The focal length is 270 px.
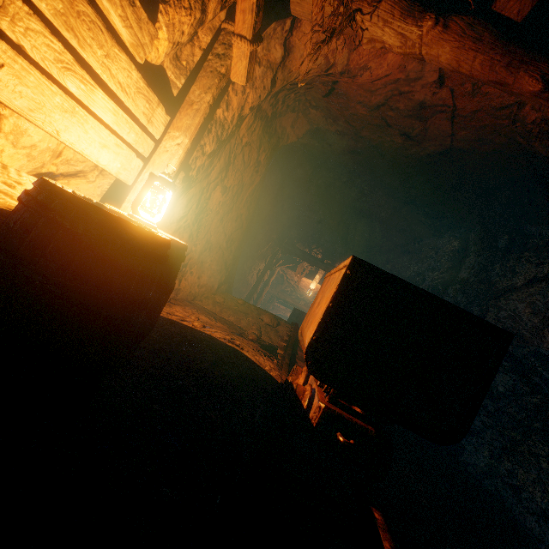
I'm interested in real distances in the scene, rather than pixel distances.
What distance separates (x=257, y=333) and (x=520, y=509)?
13.9ft

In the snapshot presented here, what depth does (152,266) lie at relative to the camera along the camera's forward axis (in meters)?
1.33

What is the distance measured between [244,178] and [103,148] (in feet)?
11.9

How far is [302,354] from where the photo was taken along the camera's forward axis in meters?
5.17

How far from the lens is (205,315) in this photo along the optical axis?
16.5 feet

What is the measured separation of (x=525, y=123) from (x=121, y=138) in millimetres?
4686

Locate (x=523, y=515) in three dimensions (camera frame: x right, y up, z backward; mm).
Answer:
(2931, -2830, -3229)

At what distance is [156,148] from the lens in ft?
8.39

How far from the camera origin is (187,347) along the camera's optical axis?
296 cm

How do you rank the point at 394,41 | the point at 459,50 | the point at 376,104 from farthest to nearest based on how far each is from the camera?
the point at 376,104, the point at 394,41, the point at 459,50

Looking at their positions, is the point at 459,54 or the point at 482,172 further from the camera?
the point at 482,172

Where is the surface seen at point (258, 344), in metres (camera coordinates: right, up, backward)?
(-0.28, -1.22, -4.77)

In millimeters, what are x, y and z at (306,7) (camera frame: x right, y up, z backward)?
(314, 2607, -2678)

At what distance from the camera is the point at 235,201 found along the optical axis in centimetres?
563

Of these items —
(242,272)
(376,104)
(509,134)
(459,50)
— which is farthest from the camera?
(242,272)

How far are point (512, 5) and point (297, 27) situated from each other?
7.18 feet

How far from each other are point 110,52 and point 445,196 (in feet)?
21.0

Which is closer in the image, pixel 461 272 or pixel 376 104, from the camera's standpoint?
pixel 376 104

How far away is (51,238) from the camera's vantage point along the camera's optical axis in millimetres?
1055

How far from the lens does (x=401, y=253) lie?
9453 mm

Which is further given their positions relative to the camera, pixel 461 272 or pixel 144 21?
pixel 461 272

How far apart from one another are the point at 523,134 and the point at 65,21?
15.8 feet

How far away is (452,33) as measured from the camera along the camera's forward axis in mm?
2383
